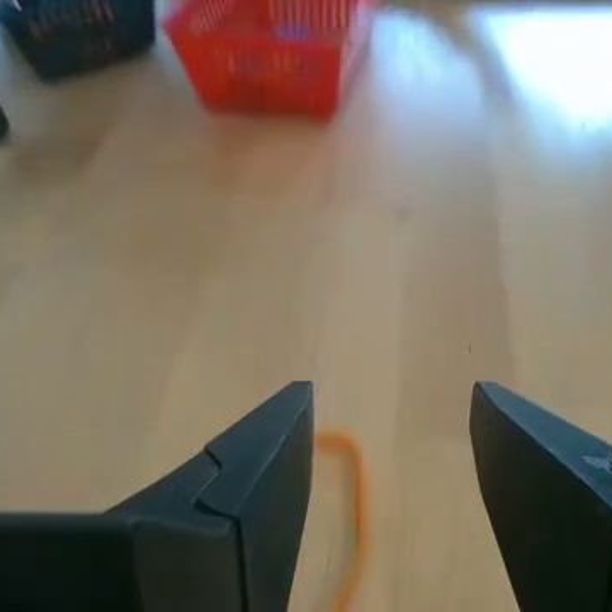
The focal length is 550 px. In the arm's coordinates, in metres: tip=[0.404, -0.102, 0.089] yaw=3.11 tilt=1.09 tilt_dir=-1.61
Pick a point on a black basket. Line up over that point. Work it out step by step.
Black basket: at (75, 34)
Spot straight below the gripper: (369, 566)
Gap right in the picture ≈ -0.186 m
Gap up in the picture ≈ 0.326 m
Picture right, in the arm's axes = (cos(yaw), sin(yaw)) = (cos(3.11), sin(3.11)) = (-1.000, 0.032)
Picture up, in the arm's axes = (-sin(yaw), cos(yaw)) = (-0.032, -1.000)
Move = gap right * picture right + gap up * picture up = -0.186 * (-1.000, 0.032) + 0.326 * (-0.032, -1.000) = (0.176, -0.332) m
Goal = tip + move = (0.404, -0.102) + (0.176, -0.332) = (0.580, -0.434) m
Distance to move = sqrt(0.176^2 + (-0.332)^2) = 0.376 m
Lined up already (within 0.02 m)? 0.376 >= 0.02, so no
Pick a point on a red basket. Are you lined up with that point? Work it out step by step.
Red basket: at (272, 51)
Spot straight below the gripper: (369, 566)
Gap right in the picture ≈ -0.047 m
Gap up in the picture ≈ 0.260 m
Picture right, in the arm's axes = (cos(yaw), sin(yaw)) = (cos(3.11), sin(3.11)) = (-1.000, 0.032)
Picture up, in the arm's axes = (-sin(yaw), cos(yaw)) = (-0.032, -1.000)
Move = gap right * picture right + gap up * picture up = -0.047 * (-1.000, 0.032) + 0.260 * (-0.032, -1.000) = (0.039, -0.262) m
Goal = tip + move = (0.404, -0.102) + (0.039, -0.262) = (0.443, -0.364) m
Distance to move = sqrt(0.039^2 + (-0.262)^2) = 0.265 m
Lined up (within 0.02 m)? 0.265 >= 0.02, so no
